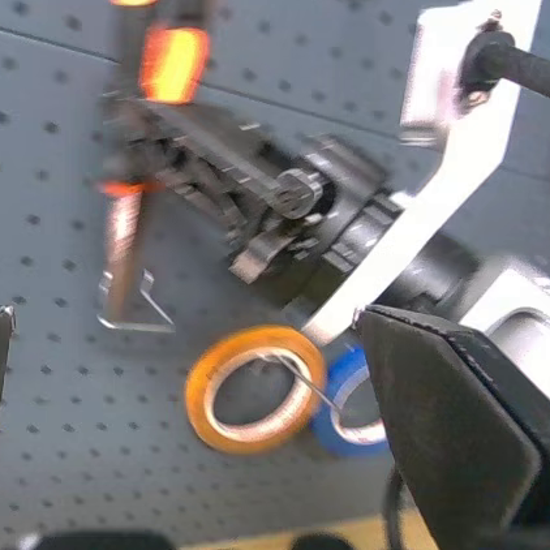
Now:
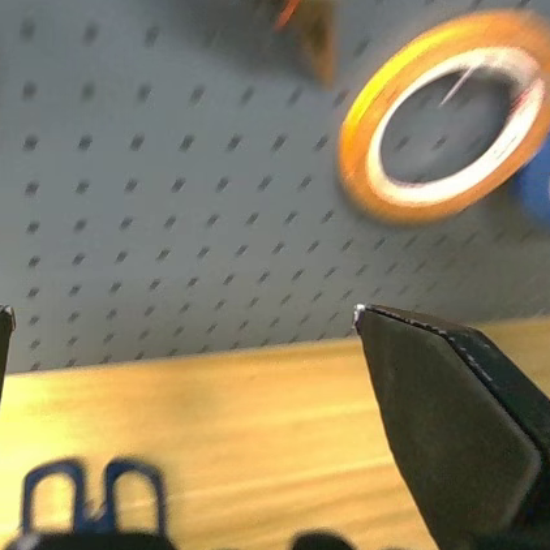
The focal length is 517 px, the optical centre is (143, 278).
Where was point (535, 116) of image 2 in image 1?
[311, 384]
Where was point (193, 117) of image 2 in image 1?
[80, 385]
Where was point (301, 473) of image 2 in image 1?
out of view
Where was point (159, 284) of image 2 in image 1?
[50, 503]
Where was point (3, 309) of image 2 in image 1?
on the gripper
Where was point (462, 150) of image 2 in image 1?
[270, 403]
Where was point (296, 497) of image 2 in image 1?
out of view
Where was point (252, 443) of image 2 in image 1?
out of view
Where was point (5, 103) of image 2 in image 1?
out of view
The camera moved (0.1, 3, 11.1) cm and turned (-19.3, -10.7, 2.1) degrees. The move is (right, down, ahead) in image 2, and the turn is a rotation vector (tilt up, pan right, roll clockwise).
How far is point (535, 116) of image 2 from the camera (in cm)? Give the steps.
Match in image 1: (311, 384)
Lens distortion: too large to triangulate
Depth ≈ 27.2 cm
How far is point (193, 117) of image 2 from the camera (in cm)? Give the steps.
Match in image 1: (80, 385)
Lens distortion: small
Corrected for the turn = (80, 385) rotated by (19.3, 10.7, -2.1) degrees = (179, 209)
Disparity in y = 209 - 117 = 92 px
Pixels from centre = 209 - 278 = -69 px
Depth = (focal length * move down - pixels from centre * move ahead) / disparity = (517 * 3 - (-69) * 11.1) / 92 = (1551 - (-765.9)) / 92 = 2316.9 / 92 = 25.2 cm
